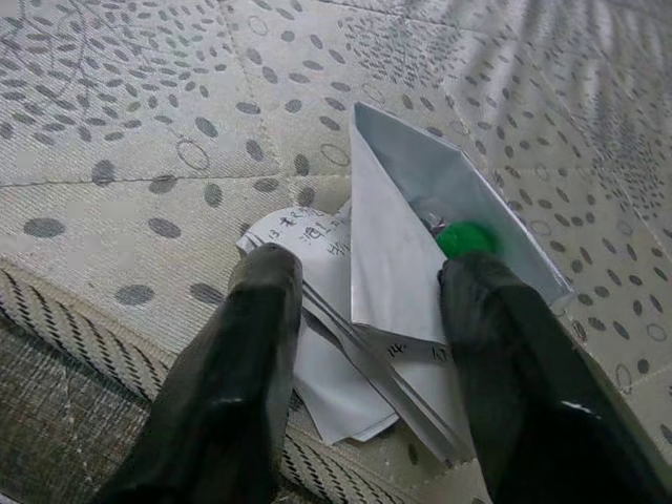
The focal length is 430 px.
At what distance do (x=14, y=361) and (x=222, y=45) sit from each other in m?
0.118

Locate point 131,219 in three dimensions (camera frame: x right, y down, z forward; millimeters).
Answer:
(-51, -7, 105)

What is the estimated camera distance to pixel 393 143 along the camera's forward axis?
13.2cm

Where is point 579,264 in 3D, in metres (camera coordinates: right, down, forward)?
(0.099, 0.007, 0.175)

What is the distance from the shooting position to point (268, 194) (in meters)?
0.125

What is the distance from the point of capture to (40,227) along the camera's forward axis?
9.6 centimetres

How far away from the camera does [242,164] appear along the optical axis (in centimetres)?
12.7

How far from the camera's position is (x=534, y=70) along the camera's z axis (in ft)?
0.810

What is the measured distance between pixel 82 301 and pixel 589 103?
28.4cm

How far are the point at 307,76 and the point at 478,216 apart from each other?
0.084m

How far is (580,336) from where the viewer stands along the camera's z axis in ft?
0.508

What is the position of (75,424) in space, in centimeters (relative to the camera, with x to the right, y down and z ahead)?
(-5.4, 3.6, 8.6)

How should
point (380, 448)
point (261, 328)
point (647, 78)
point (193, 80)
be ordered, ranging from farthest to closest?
point (647, 78) > point (193, 80) > point (380, 448) > point (261, 328)

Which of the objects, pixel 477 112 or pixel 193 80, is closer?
pixel 193 80

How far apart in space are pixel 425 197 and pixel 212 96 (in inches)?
3.03

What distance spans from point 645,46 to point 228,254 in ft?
1.388

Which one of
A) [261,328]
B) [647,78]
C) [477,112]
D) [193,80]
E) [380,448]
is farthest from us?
[647,78]

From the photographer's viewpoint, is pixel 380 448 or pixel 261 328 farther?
pixel 380 448

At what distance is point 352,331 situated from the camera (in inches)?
4.02

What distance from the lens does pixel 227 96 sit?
0.457 ft

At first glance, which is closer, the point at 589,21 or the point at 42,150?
the point at 42,150

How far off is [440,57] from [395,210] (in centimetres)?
13.2

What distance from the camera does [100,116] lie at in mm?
118
